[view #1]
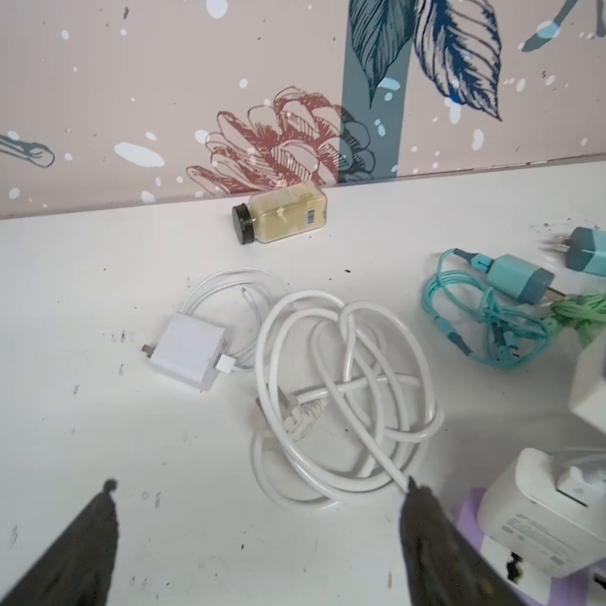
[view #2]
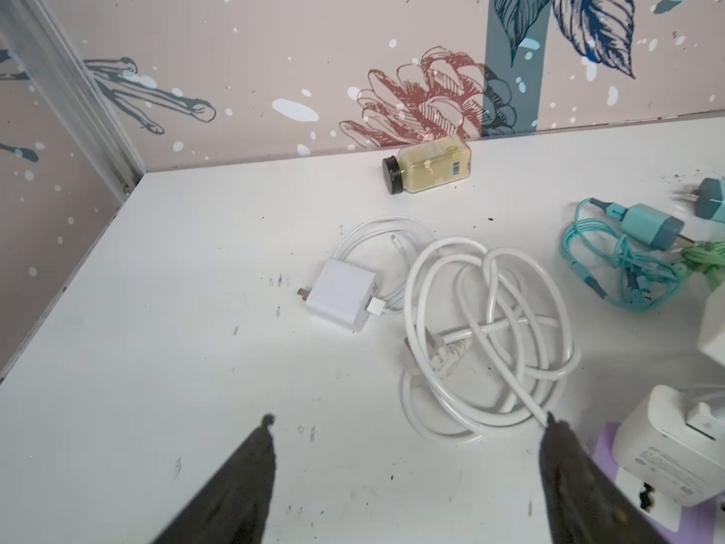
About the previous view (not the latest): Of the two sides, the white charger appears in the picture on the right.
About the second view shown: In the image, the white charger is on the right.
